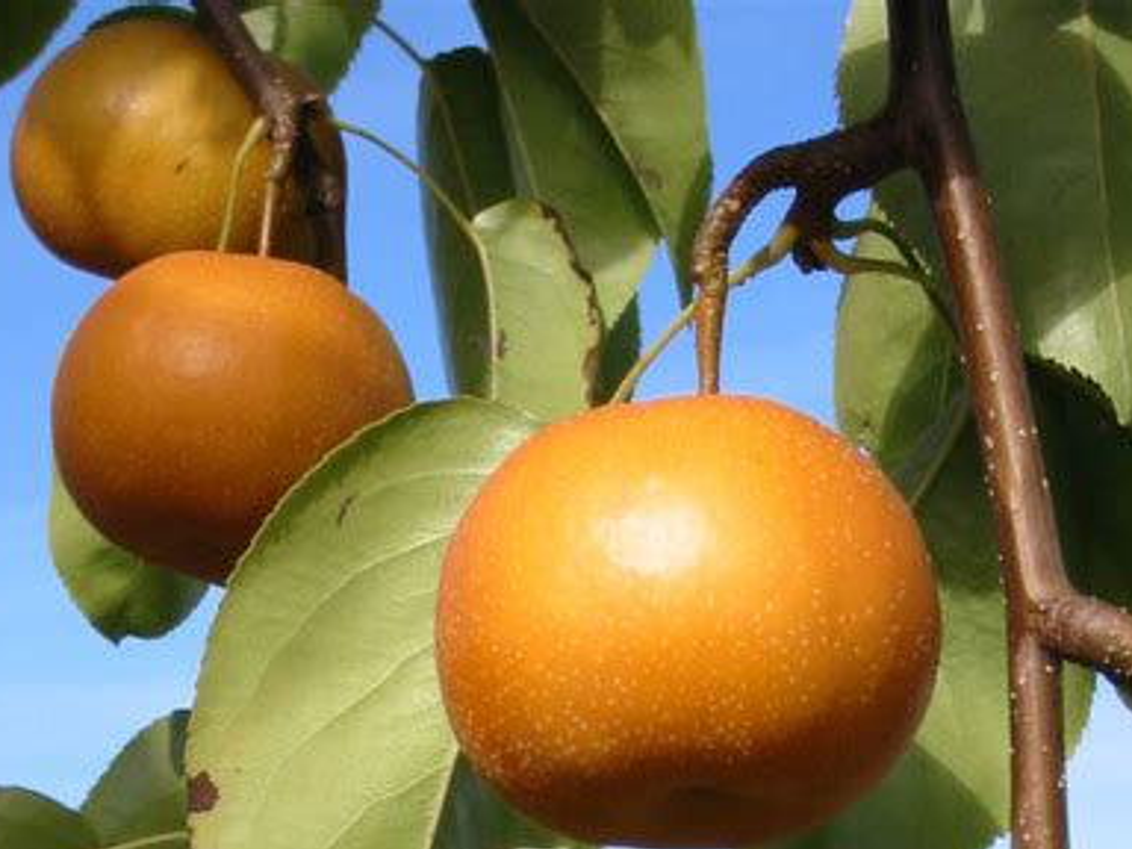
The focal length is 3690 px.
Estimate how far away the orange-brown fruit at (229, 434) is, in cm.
71.8
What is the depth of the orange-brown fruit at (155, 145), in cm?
79.6
